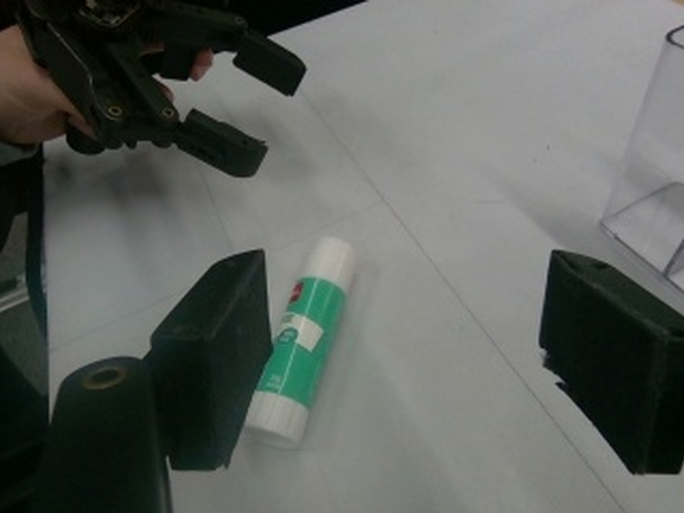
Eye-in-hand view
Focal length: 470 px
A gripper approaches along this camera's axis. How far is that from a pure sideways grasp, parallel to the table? 51°
